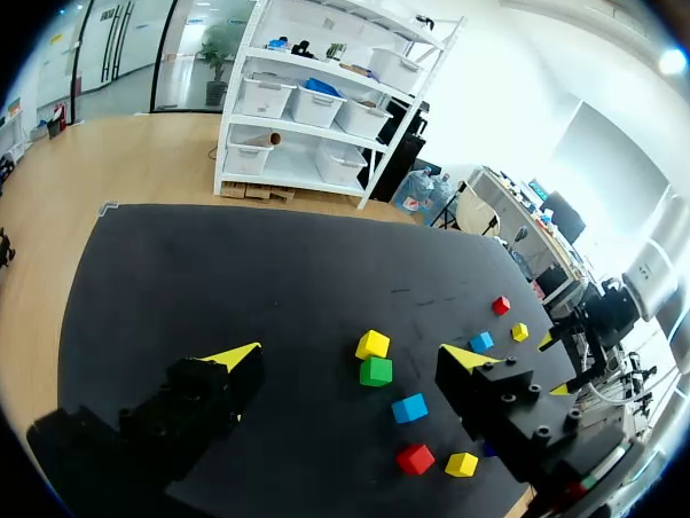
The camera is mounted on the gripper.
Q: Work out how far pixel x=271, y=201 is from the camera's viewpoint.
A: Roughly 1.6 m.
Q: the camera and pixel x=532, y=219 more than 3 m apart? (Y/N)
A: N.
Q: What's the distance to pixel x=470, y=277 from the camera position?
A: Roughly 0.5 m.
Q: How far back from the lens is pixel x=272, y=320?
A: Roughly 0.3 m.
